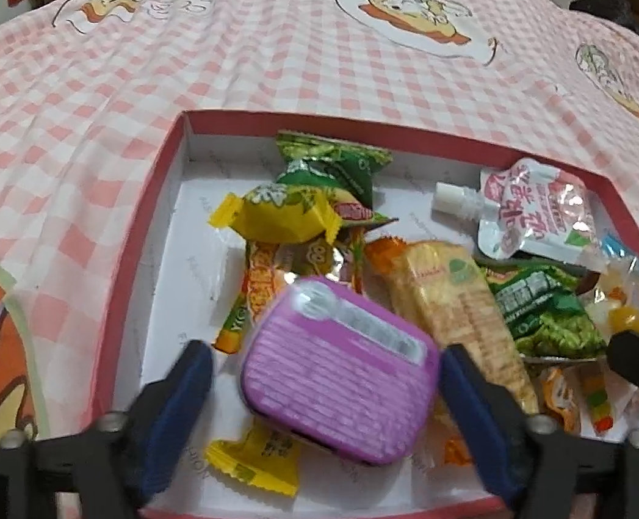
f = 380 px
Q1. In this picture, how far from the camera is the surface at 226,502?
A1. 4.1 inches.

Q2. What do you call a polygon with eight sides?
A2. An octagon

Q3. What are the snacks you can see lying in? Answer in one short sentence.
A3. They are lying in a shallow, open box with a white inside and a reddish rim.

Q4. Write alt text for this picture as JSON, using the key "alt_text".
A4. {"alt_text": "A robot gripper reaches over a purple case among wrapped snacks and a white-capped pouch in a shallow box."}

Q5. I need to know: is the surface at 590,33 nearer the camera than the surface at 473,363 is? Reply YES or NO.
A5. NO.

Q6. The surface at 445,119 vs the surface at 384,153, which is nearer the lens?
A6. The surface at 384,153.

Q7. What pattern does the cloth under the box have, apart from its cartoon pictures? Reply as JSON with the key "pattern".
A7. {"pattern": "checked gingham"}

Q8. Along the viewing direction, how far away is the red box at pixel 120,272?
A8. 4.6 inches.

